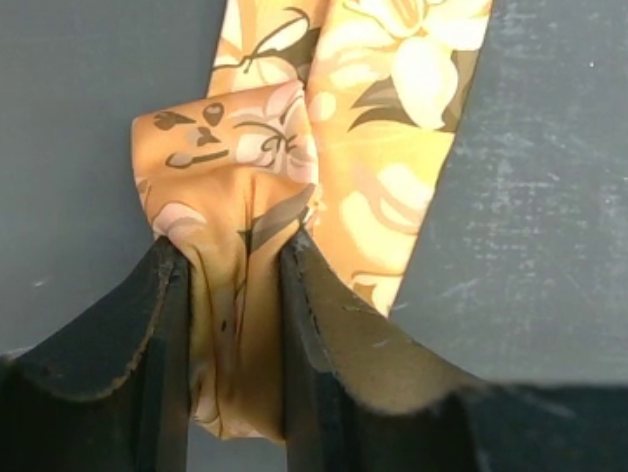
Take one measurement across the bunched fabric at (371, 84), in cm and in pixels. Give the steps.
Actual span ≈ 5.4 cm
Opposite edges: (223, 30), (460, 117)
Span in the image = √((460 − 223)² + (117 − 30)²) = 252 px
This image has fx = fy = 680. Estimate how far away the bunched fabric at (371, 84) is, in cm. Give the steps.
Depth = focal length × actual span / span in the image = 680 × 5.4 / 252 = 14.6 cm
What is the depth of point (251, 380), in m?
0.128
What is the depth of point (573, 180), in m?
0.146
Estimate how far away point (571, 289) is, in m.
0.147
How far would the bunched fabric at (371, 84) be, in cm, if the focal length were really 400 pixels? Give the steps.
Depth = focal length × actual span / span in the image = 400 × 5.4 / 252 = 8.6 cm
